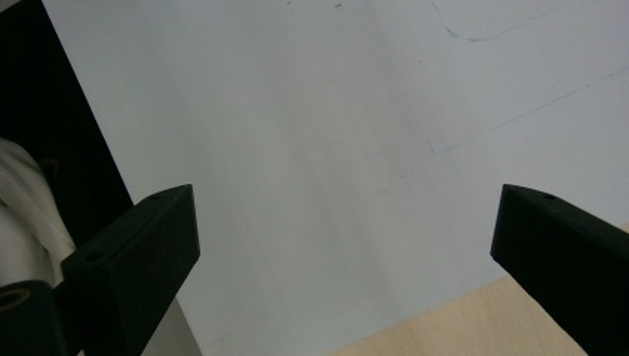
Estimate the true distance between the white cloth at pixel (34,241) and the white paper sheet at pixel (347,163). 0.512 m
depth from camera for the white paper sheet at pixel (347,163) 0.331 m
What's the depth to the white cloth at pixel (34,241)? 0.500 m
